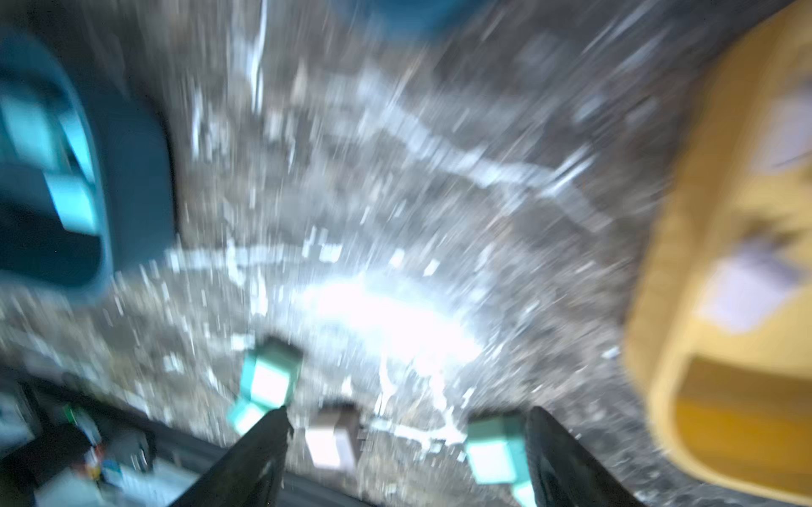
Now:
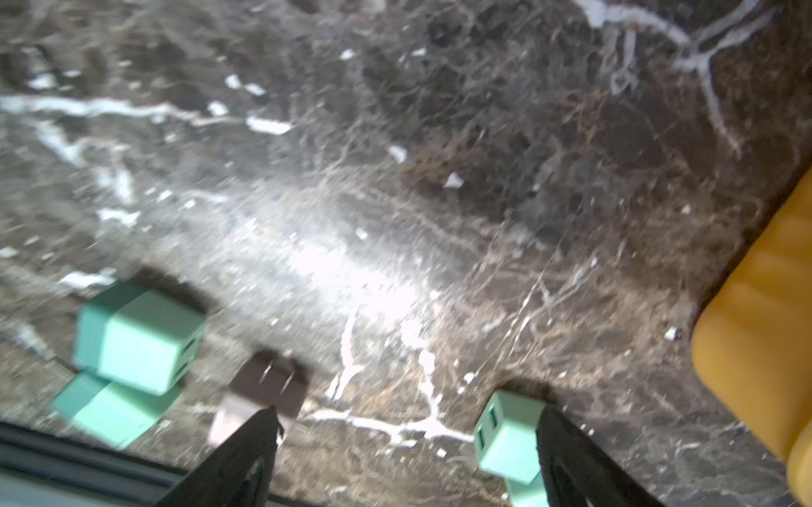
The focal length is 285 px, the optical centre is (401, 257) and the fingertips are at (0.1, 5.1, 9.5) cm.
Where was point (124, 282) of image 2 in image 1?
[260, 346]
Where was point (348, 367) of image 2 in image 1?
[386, 391]
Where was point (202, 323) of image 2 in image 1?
[300, 364]
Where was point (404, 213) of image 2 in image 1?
[405, 291]
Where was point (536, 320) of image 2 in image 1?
[504, 349]
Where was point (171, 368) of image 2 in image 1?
[286, 390]
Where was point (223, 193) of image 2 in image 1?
[309, 291]
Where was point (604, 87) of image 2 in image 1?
[500, 213]
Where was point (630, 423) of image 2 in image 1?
[606, 429]
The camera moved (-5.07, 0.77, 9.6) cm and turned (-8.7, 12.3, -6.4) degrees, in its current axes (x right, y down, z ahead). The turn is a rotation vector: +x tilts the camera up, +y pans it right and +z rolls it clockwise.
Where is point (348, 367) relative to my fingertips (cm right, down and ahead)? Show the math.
In image 1: (386, 391)
Lens distortion: small
With the camera's turn undone = (386, 391) rotated by (8.7, -12.3, 6.4) degrees = (313, 340)
Disparity in x = 313 − 348 = -35 px
Pixels from centre = 313 − 401 = -88 px
Depth = (focal length × move right − pixels from centre × move ahead) ÷ disparity = (285 × (-5.07) − (-88) × 9.6) ÷ (-35) = (-1444.95 − (-844.8)) ÷ (-35) = -600.15 ÷ (-35) = 17.1 cm
Right of the camera ≈ -3.2 cm
Down from the camera ≈ 6.1 cm
From the fingertips = (right, down, depth) − fingertips = (-3.2, 6.1, 17.1) − (0.1, 5.1, 9.5) = (-3.3, 1.0, 7.6) cm
Between the fingers? no
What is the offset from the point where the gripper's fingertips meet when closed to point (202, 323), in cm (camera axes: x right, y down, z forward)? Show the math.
In image 1: (300, 364)
Lens distortion: small
With the camera's turn undone = (300, 364) rotated by (8.7, -12.3, 6.4) degrees = (221, 310)
Disparity in x = 221 − 202 = 19 px
Pixels from centre = 221 − 401 = -180 px
Depth = (focal length × move right − pixels from centre × move ahead) ÷ disparity = (285 × (-5.07) − (-180) × 9.6) ÷ 19 = (-1444.95 − (-1728)) ÷ 19 = 283.05 ÷ 19 = 14.9 cm
Right of the camera ≈ -10.4 cm
Down from the camera ≈ 3.2 cm
From the fingertips = (right, down, depth) − fingertips = (-10.4, 3.2, 14.9) − (0.1, 5.1, 9.5) = (-10.5, -1.9, 5.4) cm
Between the fingers? no
